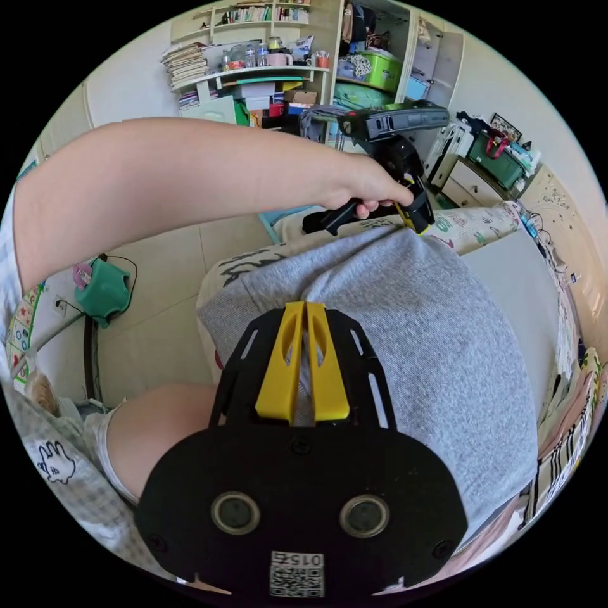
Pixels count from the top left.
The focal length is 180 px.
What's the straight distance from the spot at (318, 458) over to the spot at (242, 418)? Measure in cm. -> 3 centimeters.
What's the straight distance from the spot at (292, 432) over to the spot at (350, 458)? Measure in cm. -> 2 centimeters.
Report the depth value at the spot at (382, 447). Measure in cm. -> 4 centimeters.
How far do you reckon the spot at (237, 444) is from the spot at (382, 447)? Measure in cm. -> 5 centimeters.
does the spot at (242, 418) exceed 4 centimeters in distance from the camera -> Yes.
